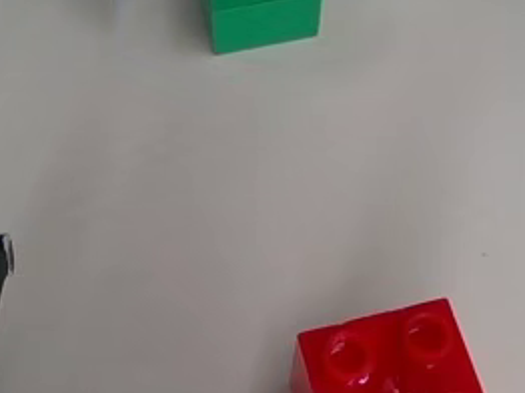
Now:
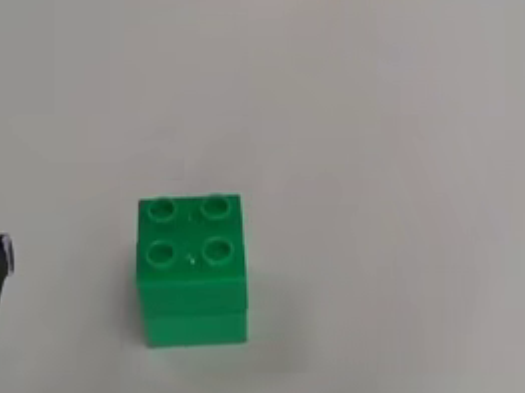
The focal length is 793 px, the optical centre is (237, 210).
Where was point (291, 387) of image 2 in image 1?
[370, 66]
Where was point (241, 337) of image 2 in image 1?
[309, 24]
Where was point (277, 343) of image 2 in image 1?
[345, 28]
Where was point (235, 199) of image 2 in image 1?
out of view
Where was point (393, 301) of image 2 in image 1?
out of view
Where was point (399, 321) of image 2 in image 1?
out of view
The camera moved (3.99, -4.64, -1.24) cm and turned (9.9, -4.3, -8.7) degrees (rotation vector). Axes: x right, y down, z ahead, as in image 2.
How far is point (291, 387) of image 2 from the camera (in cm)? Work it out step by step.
In image 1: (370, 66)
Lens distortion: small
Corrected for the turn = (370, 66) rotated by (-9.9, 4.3, 8.7) degrees = (440, 229)
Shift in y = 229 - 387 = -158 px
Pixels from centre = 229 - 210 = 19 px
Depth = (focal length * move down - pixels from centre * move ahead) / shift = (793 * (-4.64) - 19 * (-1.24)) / (-158) = (-3679.52 - (-23.56)) / (-158) = -3655.96 / (-158) = 23.1 cm
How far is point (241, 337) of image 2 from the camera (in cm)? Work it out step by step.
In image 1: (309, 24)
Lens distortion: small
Corrected for the turn = (309, 24) rotated by (-9.9, 4.3, 8.7) degrees = (384, 180)
Shift in y = 180 - 337 = -157 px
Pixels from centre = 180 - 210 = -30 px
Depth = (focal length * move down - pixels from centre * move ahead) / shift = (793 * (-4.64) - (-30) * (-1.24)) / (-157) = (-3679.52 - 37.2) / (-157) = -3716.72 / (-157) = 23.7 cm
